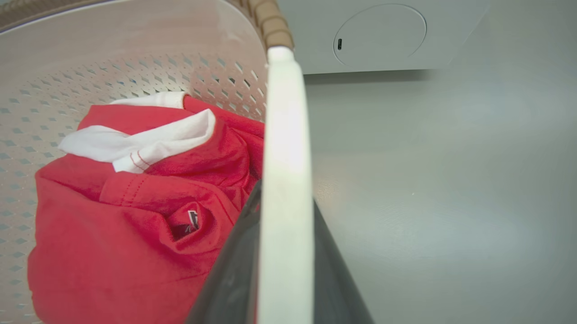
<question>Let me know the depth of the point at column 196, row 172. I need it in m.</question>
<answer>Roughly 0.151 metres.</answer>
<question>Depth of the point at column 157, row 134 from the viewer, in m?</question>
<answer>Roughly 0.145 metres.</answer>
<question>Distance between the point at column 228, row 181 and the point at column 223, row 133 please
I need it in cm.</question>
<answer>Roughly 3.4 centimetres.</answer>
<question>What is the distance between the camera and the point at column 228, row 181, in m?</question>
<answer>Roughly 0.158 metres.</answer>
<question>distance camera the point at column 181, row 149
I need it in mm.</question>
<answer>Roughly 142 millimetres.</answer>
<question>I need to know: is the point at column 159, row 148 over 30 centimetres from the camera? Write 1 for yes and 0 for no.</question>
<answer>0</answer>
